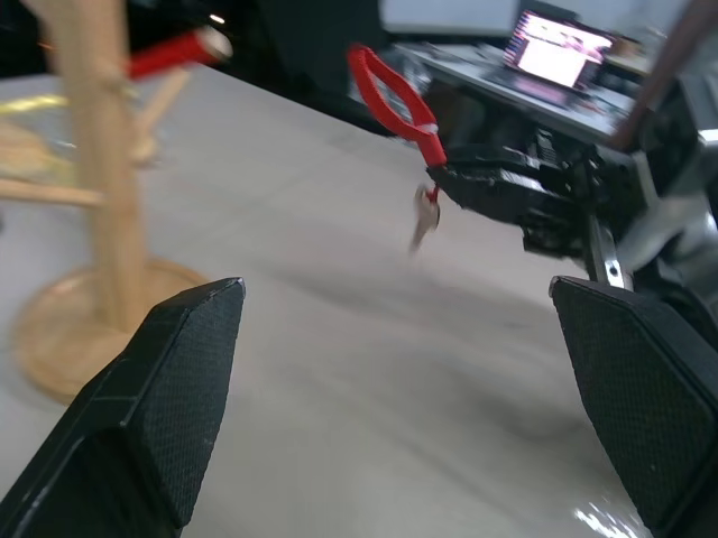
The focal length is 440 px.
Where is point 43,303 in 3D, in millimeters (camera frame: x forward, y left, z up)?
(301, 218, -22)

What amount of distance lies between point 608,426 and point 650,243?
19.6 cm

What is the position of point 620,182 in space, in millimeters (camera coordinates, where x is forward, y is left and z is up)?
(237, -142, 48)

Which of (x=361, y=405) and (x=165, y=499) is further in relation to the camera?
(x=361, y=405)

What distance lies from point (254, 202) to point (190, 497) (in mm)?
415

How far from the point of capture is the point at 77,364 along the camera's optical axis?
10.40 inches

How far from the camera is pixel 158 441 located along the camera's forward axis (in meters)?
0.062

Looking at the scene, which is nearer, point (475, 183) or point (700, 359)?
point (700, 359)

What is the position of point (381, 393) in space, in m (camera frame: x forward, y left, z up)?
(0.299, -0.015, -0.083)

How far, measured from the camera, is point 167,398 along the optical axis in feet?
0.214

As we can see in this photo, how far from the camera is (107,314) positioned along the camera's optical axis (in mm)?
293

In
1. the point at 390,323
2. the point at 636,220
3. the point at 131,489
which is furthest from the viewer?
the point at 390,323

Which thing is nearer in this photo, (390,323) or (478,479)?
(478,479)

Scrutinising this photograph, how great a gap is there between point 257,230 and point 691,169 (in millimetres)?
334

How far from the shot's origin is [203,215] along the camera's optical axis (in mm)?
424

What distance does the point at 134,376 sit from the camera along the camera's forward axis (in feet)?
0.208

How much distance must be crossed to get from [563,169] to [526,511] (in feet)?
0.658

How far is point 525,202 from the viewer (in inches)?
9.79

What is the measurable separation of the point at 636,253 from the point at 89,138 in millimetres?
300

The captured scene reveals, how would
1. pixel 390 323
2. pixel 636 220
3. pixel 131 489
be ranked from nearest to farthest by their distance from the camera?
pixel 131 489, pixel 636 220, pixel 390 323

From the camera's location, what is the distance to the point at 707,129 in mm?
200

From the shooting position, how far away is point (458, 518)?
9.52 inches

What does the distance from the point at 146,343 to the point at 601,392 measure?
80 mm
